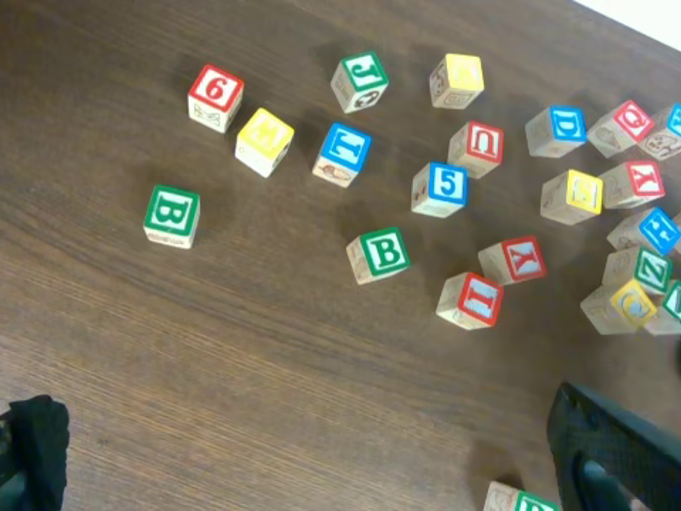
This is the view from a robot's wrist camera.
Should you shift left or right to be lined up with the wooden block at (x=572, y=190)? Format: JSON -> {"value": "right"}
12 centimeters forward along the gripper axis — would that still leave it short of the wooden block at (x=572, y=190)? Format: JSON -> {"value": true}
